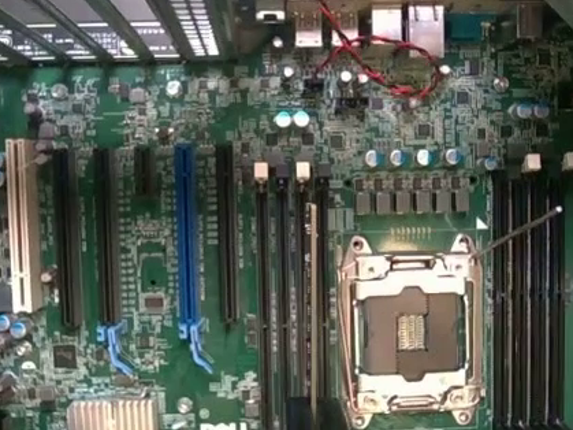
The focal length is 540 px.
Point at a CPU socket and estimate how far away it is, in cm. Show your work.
Pixel: (408, 336)
Edges: (410, 254), (412, 413)
Apparent size = sqrt((412 - 410)^2 + (413 - 254)^2) = 159 px
Actual size: about 8.5 cm
Distance from the camera = focal length * actual size / apparent size = 540 * 8.5 / 159 = 28.9 cm
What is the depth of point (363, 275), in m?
0.281
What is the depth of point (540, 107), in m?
0.275
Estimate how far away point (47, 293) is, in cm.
27.9
